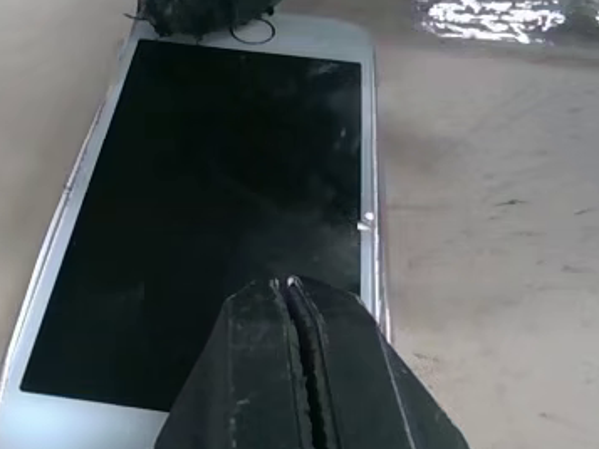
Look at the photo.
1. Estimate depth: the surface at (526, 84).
17.7 cm
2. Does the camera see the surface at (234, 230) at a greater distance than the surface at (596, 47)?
No
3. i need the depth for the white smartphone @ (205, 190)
12.6 cm
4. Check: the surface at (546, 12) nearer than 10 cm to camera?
No
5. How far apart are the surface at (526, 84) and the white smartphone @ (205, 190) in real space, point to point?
9.5 cm
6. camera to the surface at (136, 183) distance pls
12.5 cm
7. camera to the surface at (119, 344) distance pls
10.0 cm
